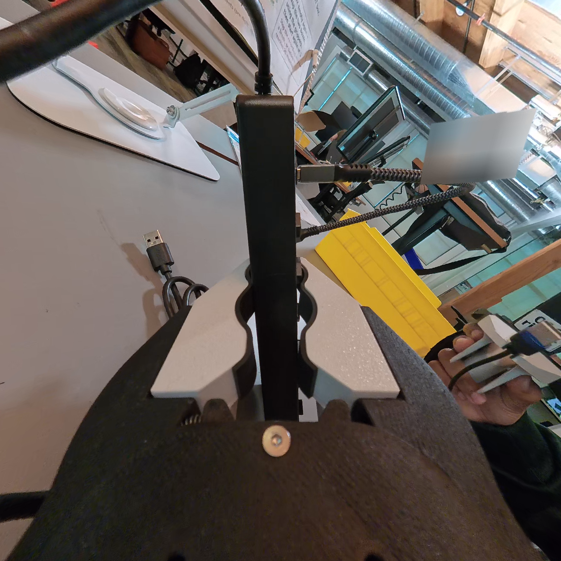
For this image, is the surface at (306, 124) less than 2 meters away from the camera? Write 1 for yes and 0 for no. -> 0
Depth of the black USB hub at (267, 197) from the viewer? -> 0.09 meters
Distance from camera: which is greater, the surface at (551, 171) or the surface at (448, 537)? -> the surface at (551, 171)
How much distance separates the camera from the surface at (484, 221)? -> 1.39 meters
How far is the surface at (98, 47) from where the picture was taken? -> 2.32 meters
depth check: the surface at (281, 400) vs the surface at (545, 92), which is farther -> the surface at (545, 92)
